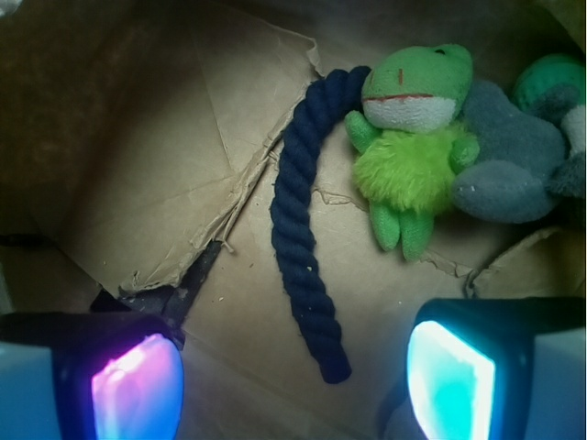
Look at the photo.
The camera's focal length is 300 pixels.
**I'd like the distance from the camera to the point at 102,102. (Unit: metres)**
0.151 m.

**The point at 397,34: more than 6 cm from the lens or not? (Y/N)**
Y.

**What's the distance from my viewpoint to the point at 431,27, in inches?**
4.9 in.

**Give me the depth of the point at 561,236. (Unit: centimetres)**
12.4 cm.

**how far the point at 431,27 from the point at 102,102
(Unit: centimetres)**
16.1 cm.

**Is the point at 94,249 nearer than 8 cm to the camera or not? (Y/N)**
N.

